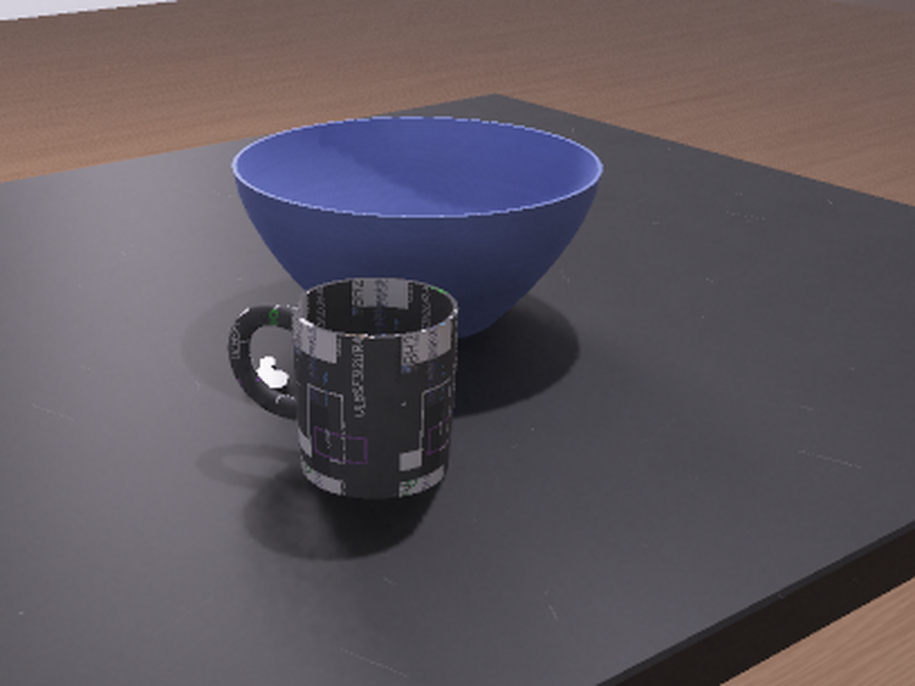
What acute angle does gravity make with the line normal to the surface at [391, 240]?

73°

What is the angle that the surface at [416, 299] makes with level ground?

89°

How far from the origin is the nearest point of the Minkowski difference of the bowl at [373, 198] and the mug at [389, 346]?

5.4 centimetres

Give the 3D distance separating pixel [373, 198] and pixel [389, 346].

29.7 centimetres

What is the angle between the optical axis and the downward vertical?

67°

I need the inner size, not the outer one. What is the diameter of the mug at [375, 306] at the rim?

6.6 centimetres

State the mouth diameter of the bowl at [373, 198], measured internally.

19.4 centimetres

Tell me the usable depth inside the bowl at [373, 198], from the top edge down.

8.3 centimetres

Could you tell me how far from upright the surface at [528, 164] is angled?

21°

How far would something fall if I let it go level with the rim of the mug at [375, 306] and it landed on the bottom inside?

7.2 centimetres

